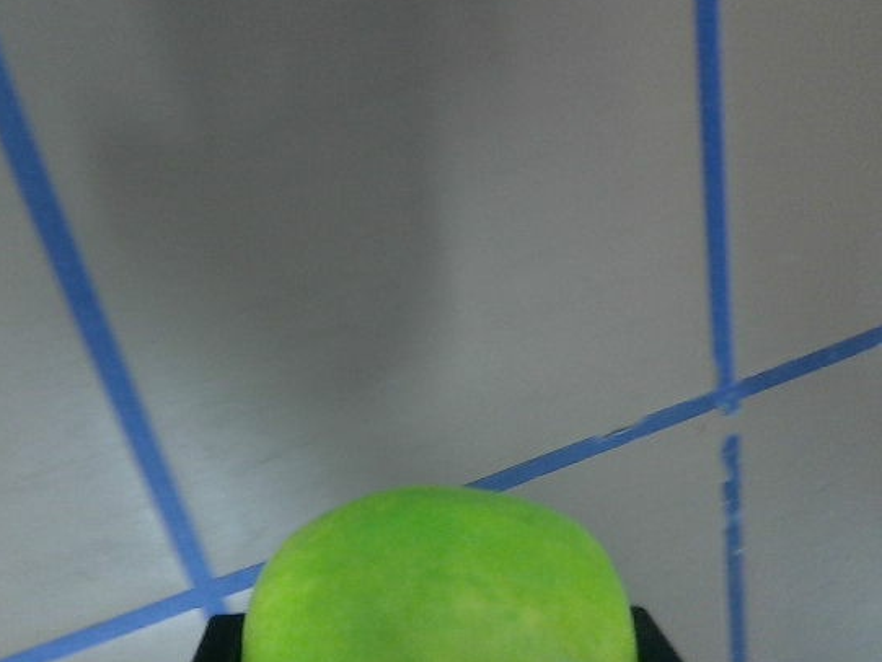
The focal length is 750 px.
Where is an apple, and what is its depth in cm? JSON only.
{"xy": [431, 620], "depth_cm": 12.8}
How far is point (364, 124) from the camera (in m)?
0.27
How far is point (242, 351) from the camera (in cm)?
28.8
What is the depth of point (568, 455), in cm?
33.8
